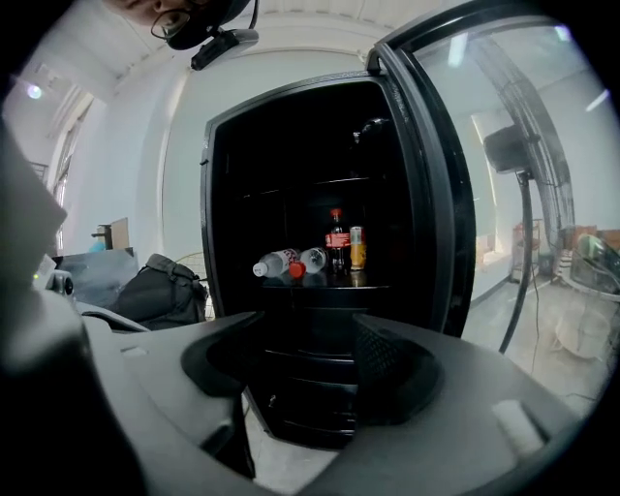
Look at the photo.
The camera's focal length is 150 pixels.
**Question:** what depth is pixel column 207, row 203 at
Use inches. Just the number.
**Answer:** 9.5

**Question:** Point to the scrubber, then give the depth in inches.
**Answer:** not in frame

**Question:** Locate the orange can and estimate the distance from the camera (inches).
**Answer:** column 356, row 246, 15.2in

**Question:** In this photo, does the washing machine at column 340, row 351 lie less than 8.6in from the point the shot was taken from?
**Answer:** washing machine not visible

**Question:** Find the black fridge and give the pixel.
**Answer:** column 226, row 242

